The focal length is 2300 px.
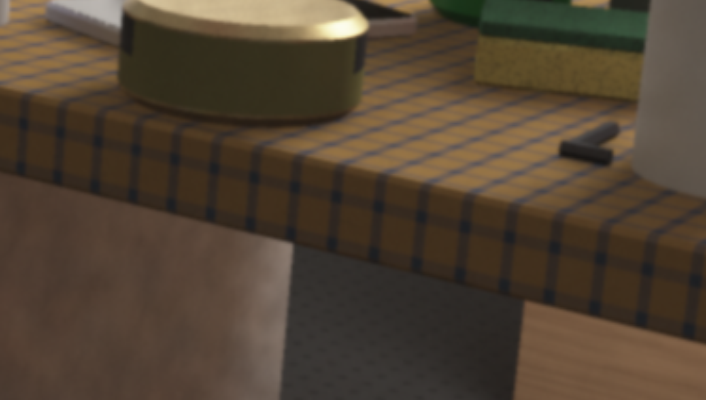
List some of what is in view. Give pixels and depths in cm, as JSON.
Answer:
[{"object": "hex key", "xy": [589, 146], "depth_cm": 76.3}, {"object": "can", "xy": [242, 53], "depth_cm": 75.7}, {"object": "sponge", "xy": [561, 50], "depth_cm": 85.8}]

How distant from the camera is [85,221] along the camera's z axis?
170.0 centimetres

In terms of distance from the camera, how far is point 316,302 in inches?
102.61

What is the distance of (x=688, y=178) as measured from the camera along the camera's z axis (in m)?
0.734

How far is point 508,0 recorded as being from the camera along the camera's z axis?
905 millimetres
